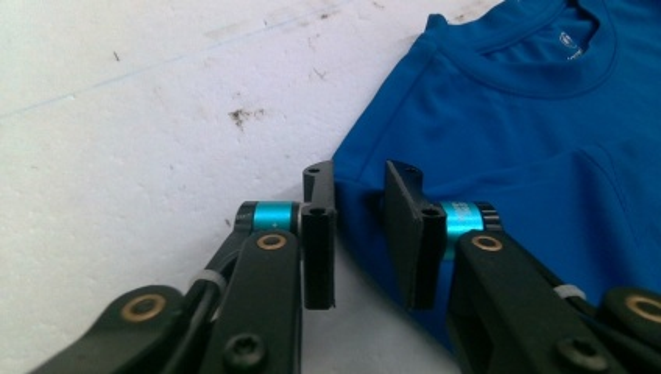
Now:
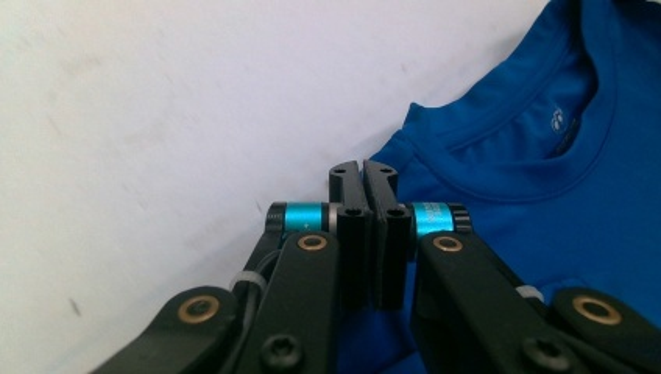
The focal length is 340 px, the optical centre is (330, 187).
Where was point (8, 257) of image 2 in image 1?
[67, 22]
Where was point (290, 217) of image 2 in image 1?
on the gripper
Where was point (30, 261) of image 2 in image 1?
[83, 26]
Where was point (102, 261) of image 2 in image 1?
[137, 34]
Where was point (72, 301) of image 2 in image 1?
[113, 53]
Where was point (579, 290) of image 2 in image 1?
on the gripper
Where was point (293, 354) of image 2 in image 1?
on the gripper
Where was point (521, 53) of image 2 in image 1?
out of view
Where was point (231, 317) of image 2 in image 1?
on the gripper
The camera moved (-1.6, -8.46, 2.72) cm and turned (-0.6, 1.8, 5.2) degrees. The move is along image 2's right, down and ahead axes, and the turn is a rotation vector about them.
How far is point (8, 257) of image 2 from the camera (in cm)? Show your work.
Match in image 1: (67, 22)
Lens distortion: small
With the camera's turn undone = (67, 22) rotated by (0.6, -1.8, -5.2) degrees = (34, 39)
Parallax in y = 39 − 257 = -218 px
Pixels from centre = 39 − 187 = -148 px
Depth = (focal length × move down − pixels from centre × move ahead) / parallax = (340 × (-8.46) − (-148) × 2.72) / (-218) = (-2876.4 − (-402.56)) / (-218) = -2473.84 / (-218) = 11.3 cm
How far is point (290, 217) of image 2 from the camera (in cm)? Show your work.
Match in image 1: it moves with the camera, so can't triangulate
Estimated depth ≈ 8.8 cm
